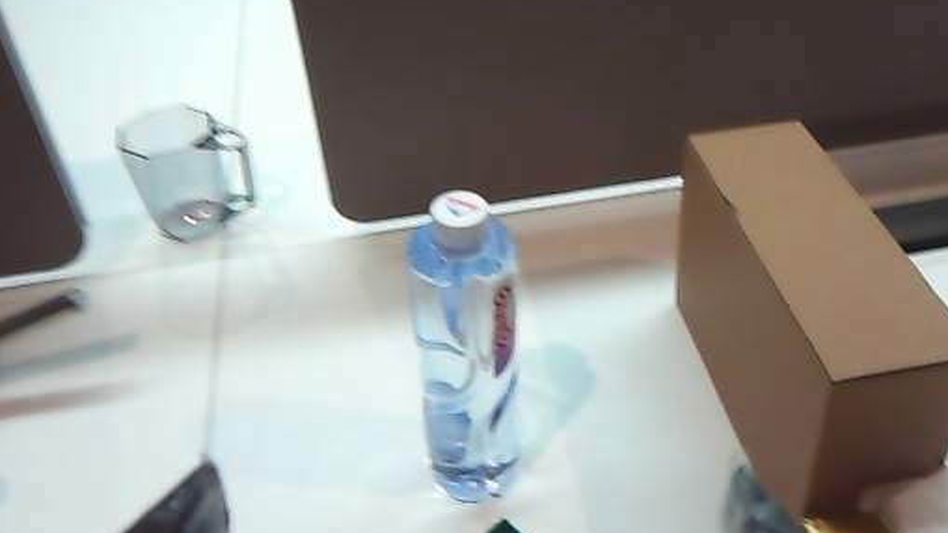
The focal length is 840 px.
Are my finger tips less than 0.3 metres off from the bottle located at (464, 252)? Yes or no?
no
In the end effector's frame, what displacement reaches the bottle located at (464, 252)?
4.2 centimetres to the left, 19.2 centimetres down, 31.6 centimetres forward
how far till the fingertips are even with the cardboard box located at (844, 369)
27.7 centimetres
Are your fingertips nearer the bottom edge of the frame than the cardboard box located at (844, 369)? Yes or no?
yes
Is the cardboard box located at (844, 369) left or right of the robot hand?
right
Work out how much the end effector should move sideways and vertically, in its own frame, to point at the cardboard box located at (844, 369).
16.2 centimetres to the right, 23.8 centimetres down
